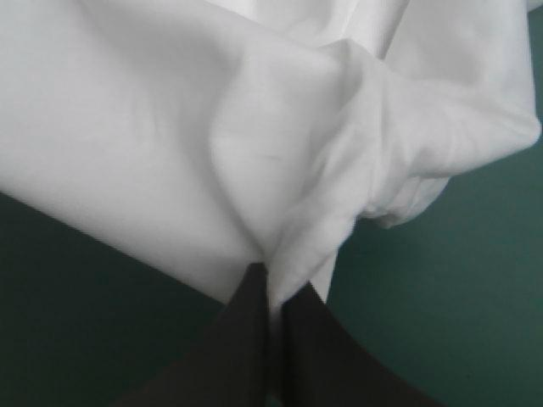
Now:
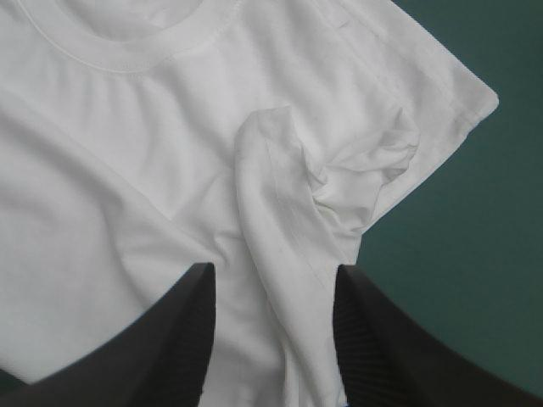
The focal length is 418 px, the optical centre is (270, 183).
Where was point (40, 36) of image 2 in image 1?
out of view
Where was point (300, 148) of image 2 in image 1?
out of view
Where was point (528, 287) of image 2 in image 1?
out of view
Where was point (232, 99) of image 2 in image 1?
out of view
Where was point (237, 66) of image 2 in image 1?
out of view
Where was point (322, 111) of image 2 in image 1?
out of view
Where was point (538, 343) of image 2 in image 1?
out of view
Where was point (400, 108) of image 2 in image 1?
out of view
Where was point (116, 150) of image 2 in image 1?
out of view
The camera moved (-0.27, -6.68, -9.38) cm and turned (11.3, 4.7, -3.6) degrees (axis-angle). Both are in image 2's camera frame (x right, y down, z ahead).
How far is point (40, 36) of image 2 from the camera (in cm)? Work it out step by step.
Same point in image 1: out of view, so can't triangulate
Estimated depth ~ 27.6 cm
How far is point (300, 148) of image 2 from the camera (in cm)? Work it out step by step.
Same point in image 1: out of view, so can't triangulate
Estimated depth ~ 26.3 cm
